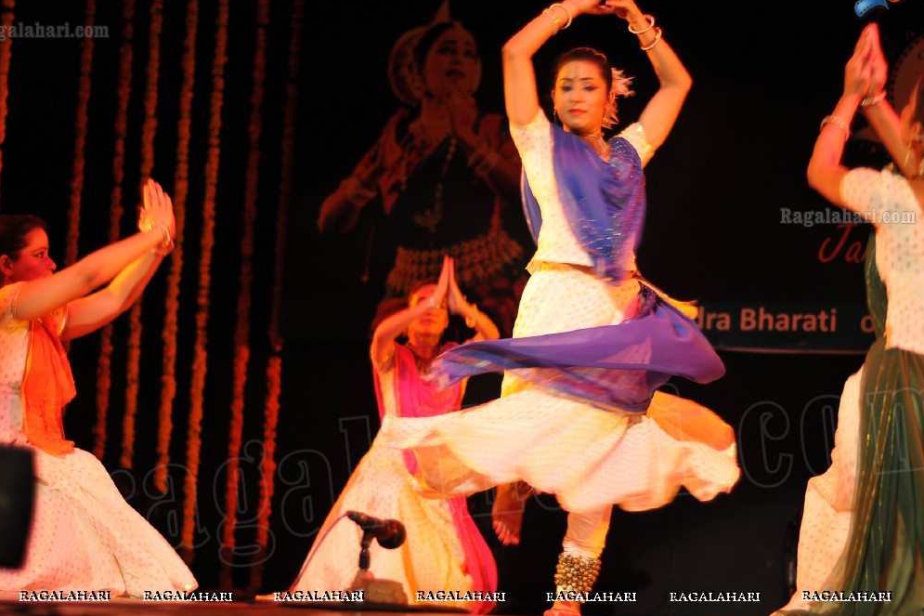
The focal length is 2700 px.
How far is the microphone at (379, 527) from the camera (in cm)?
946.1
